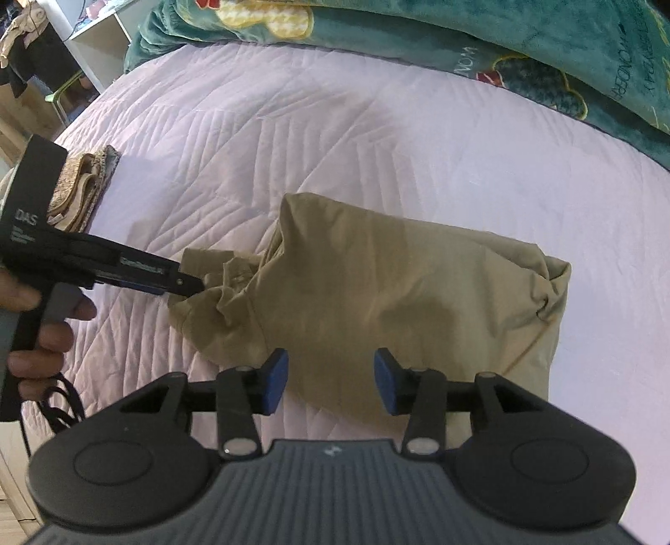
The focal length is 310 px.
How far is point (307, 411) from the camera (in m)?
0.22
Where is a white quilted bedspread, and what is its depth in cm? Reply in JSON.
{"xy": [215, 131], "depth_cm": 36.0}
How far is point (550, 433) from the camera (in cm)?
5.1
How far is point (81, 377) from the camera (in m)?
0.26
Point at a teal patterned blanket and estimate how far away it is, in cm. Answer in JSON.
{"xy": [506, 46], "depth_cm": 26.3}
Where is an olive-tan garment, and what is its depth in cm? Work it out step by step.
Position in the image: (345, 281)
Edges: (343, 416), (387, 216)
Span in the image = sqrt((387 - 343)**2 + (416 - 216)**2) = 205 px
True span ~ 15.2 cm
Depth = focal length * true span / span in the image = 310 * 15.2 / 205 = 23.0 cm
